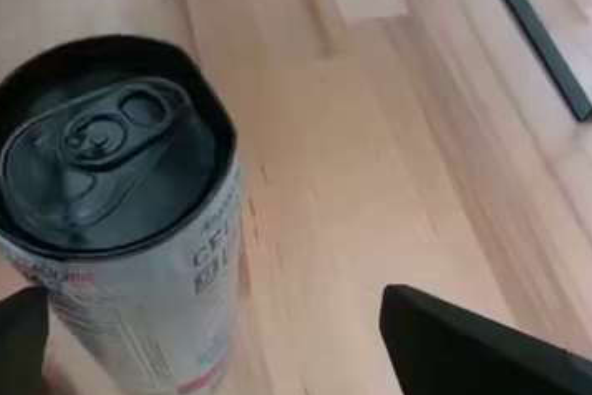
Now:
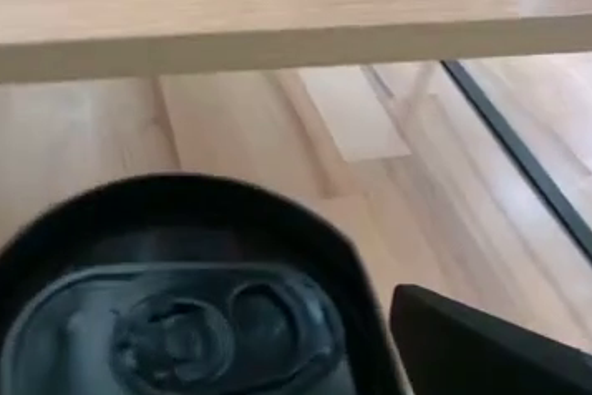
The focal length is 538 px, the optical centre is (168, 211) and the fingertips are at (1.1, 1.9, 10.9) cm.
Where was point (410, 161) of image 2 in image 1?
[408, 20]
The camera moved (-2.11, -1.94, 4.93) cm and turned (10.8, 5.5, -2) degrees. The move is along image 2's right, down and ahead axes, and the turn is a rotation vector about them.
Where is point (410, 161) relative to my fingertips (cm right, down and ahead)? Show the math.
In image 1: (408, 20)
Lens distortion: small
Without the rotation = (408, 20) rotated by (-10.8, -5.5, 2) degrees = (344, 140)
Disparity in x = 344 - 410 = -66 px
Pixels from centre = 344 - 168 = 176 px
Depth = (focal length * move right - pixels from centre * move ahead) / disparity = (538 * (-2.11) - 176 * 4.93) / (-66) = (-1135.18 - 867.68) / (-66) = -2002.86 / (-66) = 30.3 cm
Right of the camera = (x - centre x) * depth / focal length = (410 - 168) * 30.3 / 538 = 13.6 cm
Down from the camera = (y - centre y) * depth / focal length = (161 - 211) * 30.3 / 538 = -2.8 cm
Offset = (right, down, depth) - fingertips = (13.6, -2.8, 30.3) - (1.1, 1.9, 10.9) = (12.5, -4.7, 19.4) cm
Between the fingers? no
